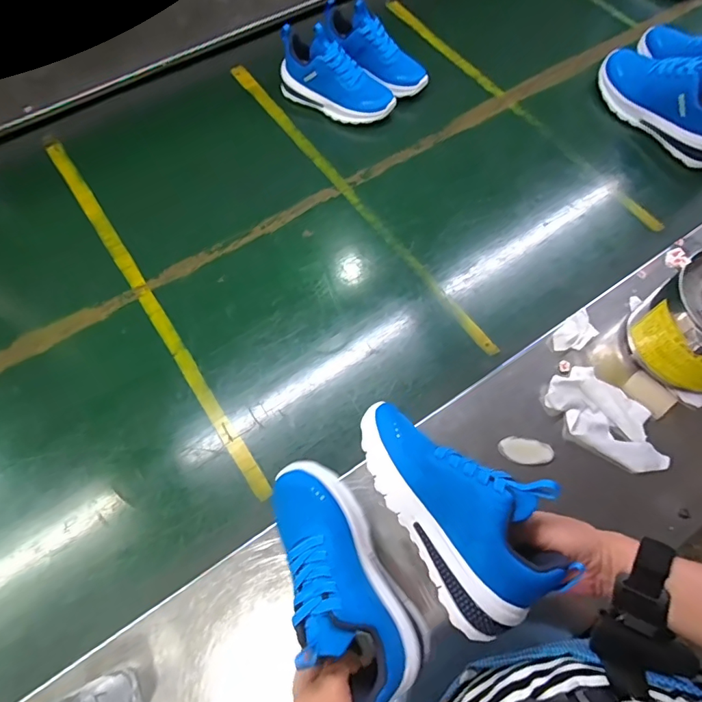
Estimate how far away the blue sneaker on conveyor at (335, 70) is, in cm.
74.9
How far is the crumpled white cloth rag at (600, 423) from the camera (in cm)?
54.8
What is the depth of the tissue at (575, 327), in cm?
60.0
